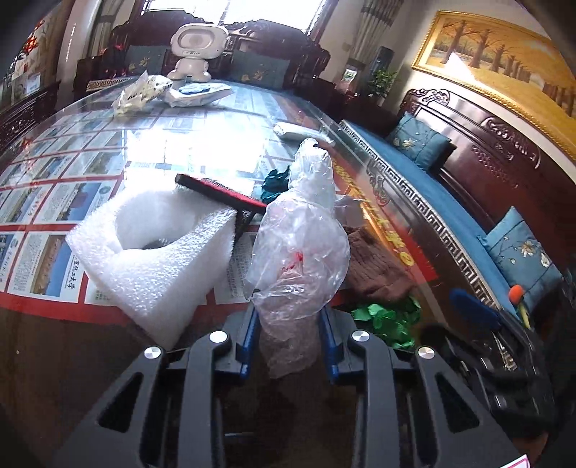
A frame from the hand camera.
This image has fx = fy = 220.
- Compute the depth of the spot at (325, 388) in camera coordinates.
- about 12.6cm
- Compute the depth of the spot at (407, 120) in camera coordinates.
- about 134.8cm
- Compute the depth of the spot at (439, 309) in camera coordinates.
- about 22.2cm
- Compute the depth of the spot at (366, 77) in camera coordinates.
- about 158.3cm
